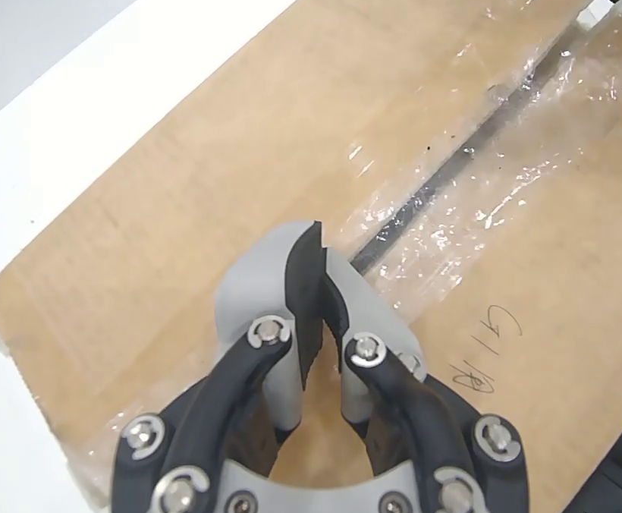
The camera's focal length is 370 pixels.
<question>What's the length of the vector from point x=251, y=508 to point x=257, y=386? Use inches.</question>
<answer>1.0 inches</answer>
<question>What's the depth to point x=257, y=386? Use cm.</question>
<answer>8.3 centimeters</answer>
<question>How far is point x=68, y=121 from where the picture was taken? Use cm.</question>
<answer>37.3 centimeters</answer>
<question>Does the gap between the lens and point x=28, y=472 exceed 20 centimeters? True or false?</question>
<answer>true</answer>
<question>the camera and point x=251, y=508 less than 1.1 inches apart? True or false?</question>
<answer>false</answer>
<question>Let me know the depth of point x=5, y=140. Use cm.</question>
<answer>37.5 centimeters</answer>
